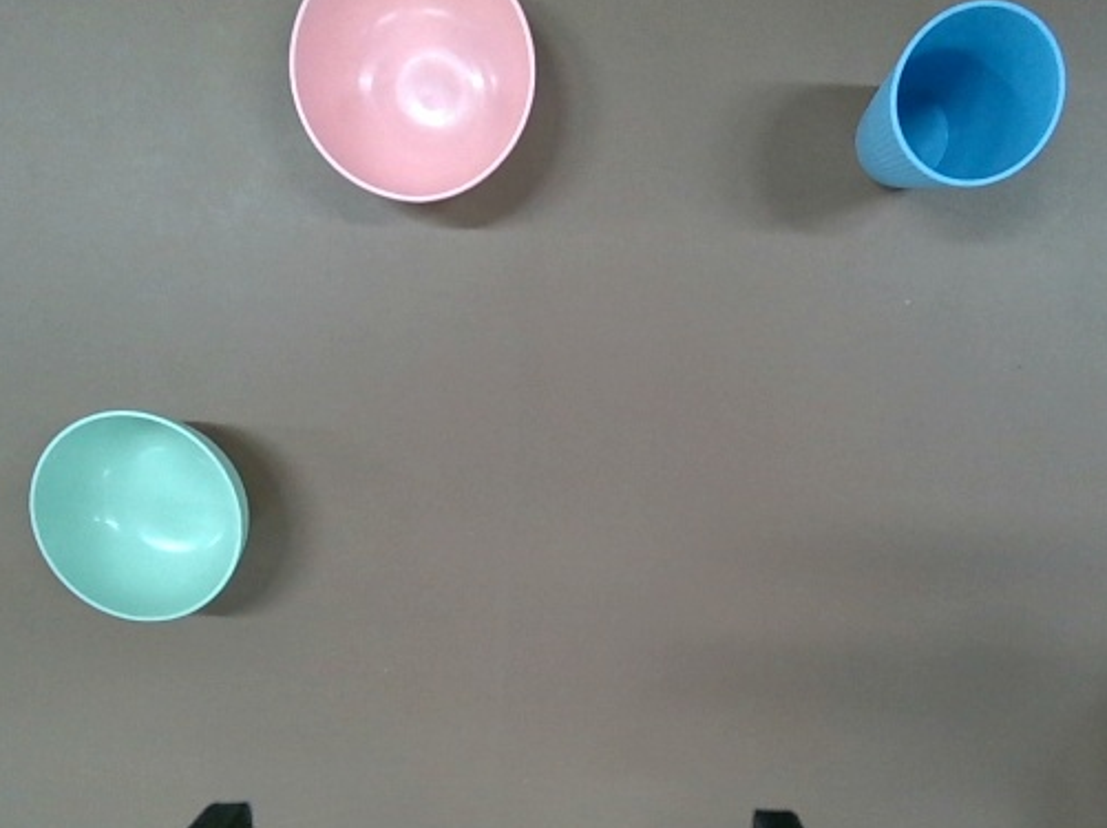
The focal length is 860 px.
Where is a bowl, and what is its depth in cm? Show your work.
Position in the image: (412, 73)
Edges: (294, 93), (533, 93)
Size in pixels = 533 - 294 = 239 px
Physical size ≈ 13.2 cm
Distance from the camera = focal length * physical size / size in pixels = 860 * 13.2 / 239 = 47.5 cm
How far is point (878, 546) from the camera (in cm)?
56.8
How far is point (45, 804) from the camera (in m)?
0.642
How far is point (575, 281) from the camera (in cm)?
53.7
